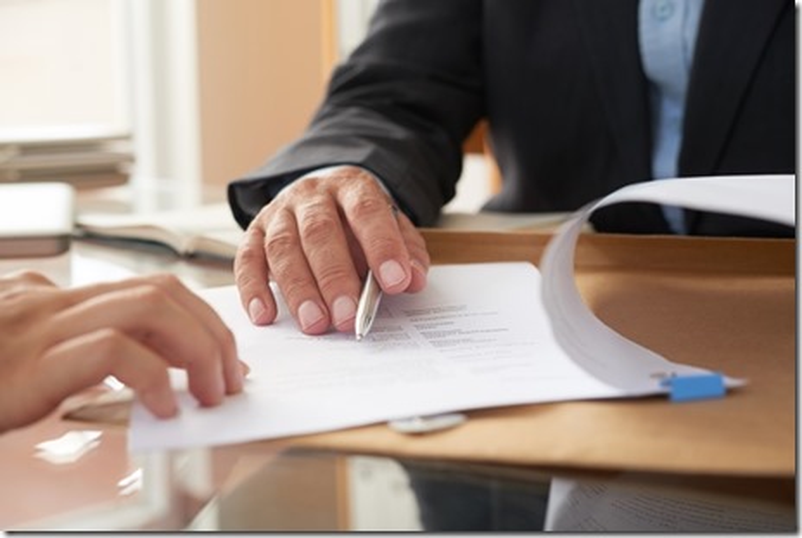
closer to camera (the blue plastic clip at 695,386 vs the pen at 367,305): blue plastic clip
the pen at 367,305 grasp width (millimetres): 11
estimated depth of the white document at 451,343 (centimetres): 96
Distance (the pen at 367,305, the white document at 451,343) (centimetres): 7
